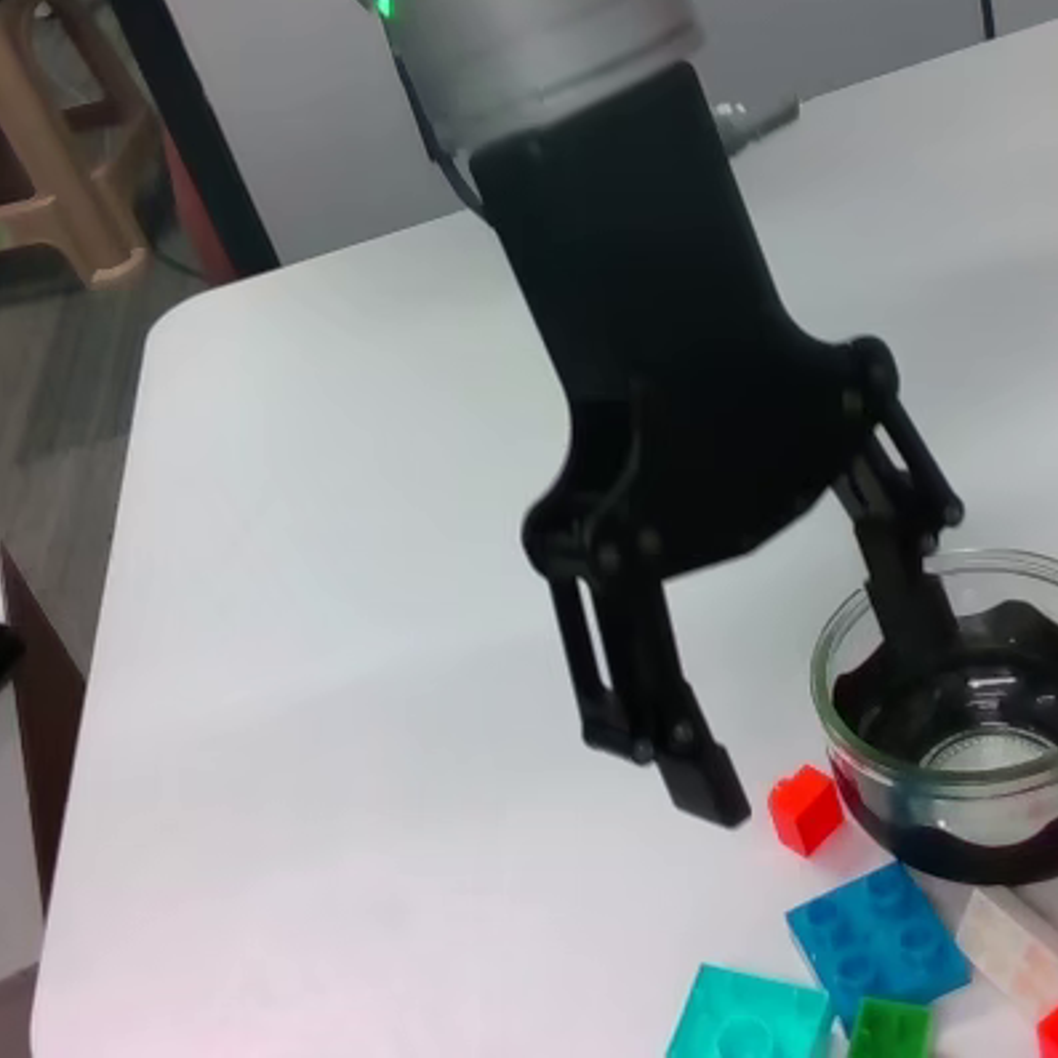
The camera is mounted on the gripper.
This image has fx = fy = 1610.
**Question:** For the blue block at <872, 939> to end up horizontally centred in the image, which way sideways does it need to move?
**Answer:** Left

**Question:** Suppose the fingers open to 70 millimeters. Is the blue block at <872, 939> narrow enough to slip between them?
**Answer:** Yes

